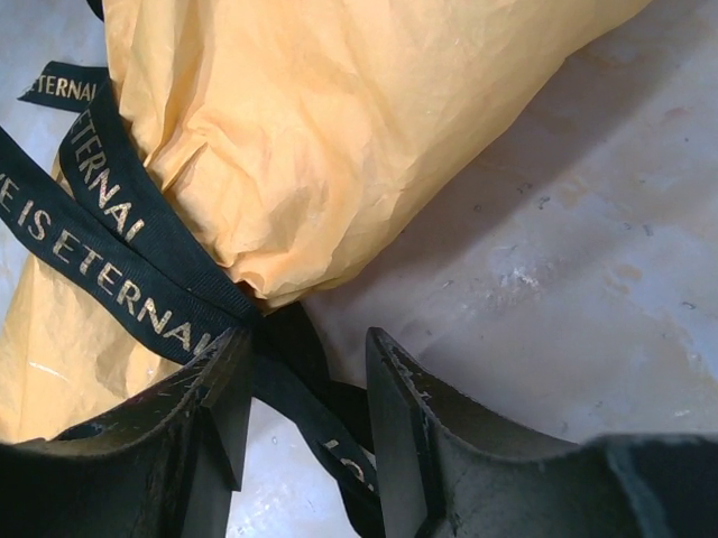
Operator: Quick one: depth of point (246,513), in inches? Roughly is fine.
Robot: The depth is 8 in.
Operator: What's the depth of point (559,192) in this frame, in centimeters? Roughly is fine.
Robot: 15 cm, roughly.
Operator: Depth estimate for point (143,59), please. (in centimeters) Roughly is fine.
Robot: Roughly 13 cm.
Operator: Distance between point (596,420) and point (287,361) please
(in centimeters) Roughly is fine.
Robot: About 9 cm, straight-line.
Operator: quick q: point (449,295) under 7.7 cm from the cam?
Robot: no
